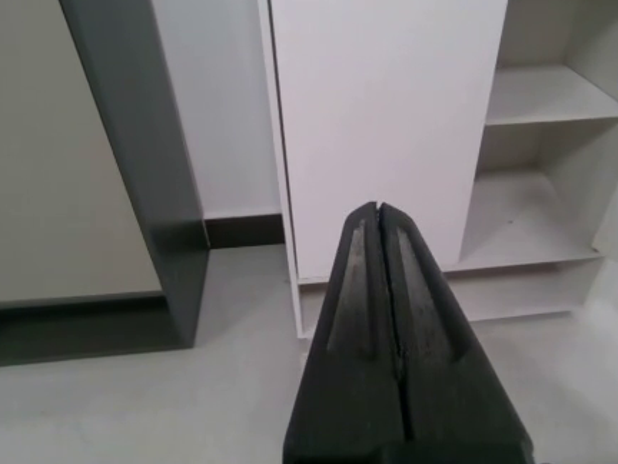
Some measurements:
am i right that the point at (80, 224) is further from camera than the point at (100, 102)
yes
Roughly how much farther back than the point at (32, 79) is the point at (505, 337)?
~11 inches
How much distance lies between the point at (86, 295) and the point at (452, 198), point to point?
~22 inches
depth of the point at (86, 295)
~28 inches
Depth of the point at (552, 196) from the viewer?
~33 inches
